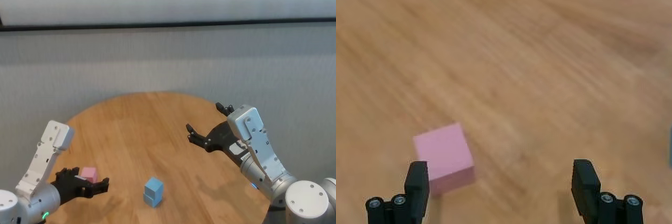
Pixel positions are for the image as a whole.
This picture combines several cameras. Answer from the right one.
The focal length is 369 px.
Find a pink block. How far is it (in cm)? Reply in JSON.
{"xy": [443, 157], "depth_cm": 21.3}
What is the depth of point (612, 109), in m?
0.261
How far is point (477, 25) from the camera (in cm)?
30.8
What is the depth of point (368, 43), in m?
0.301
